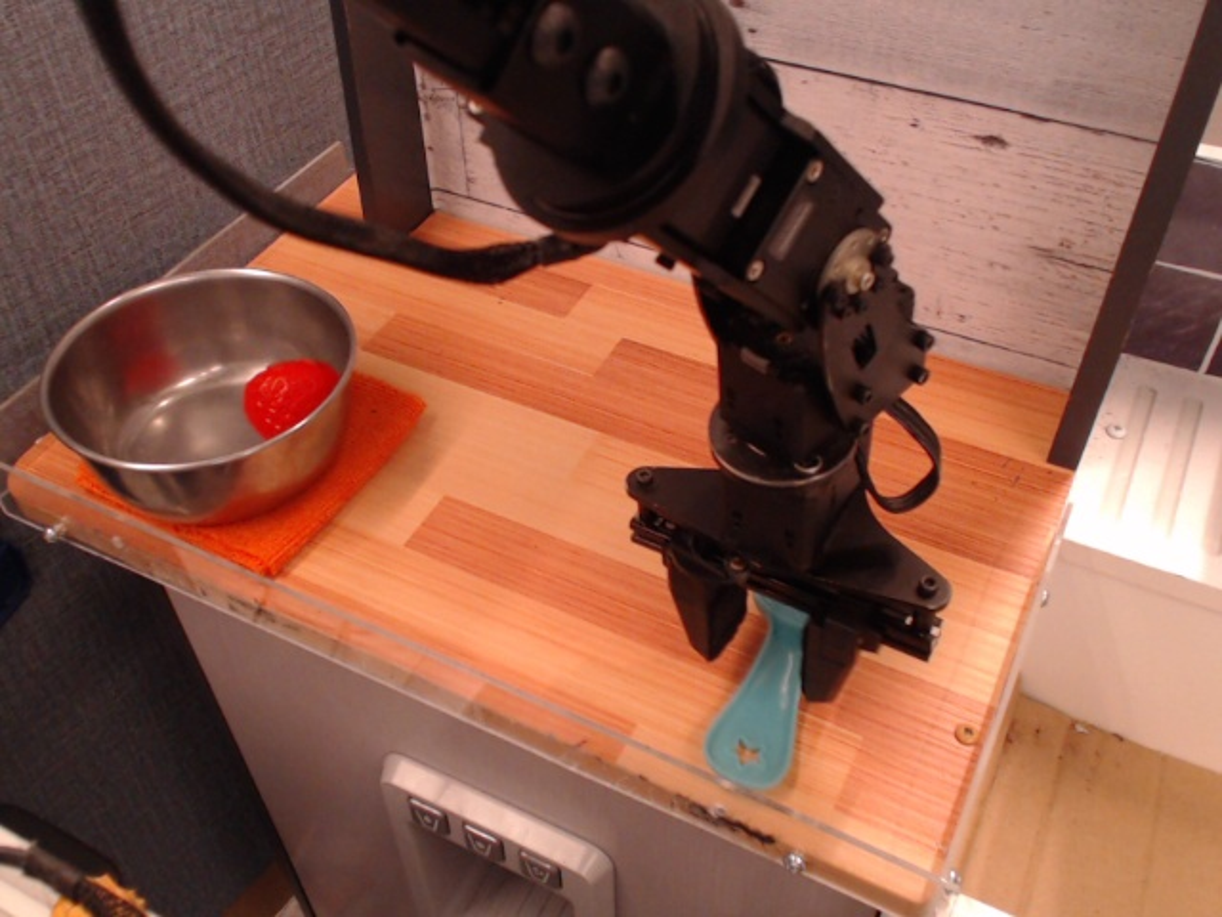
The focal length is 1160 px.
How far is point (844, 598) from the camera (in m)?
0.342
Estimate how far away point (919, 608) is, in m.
0.326
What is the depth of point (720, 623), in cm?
39.0
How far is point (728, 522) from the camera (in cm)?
33.7
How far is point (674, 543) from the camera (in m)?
0.364
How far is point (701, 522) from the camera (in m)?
0.351
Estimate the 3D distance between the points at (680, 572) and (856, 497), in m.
0.059
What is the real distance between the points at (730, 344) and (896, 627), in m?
0.109
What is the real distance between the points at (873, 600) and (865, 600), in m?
0.004
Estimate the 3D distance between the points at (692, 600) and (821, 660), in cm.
4.5
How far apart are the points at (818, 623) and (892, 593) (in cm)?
2.7
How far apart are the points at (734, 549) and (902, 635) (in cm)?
5.5
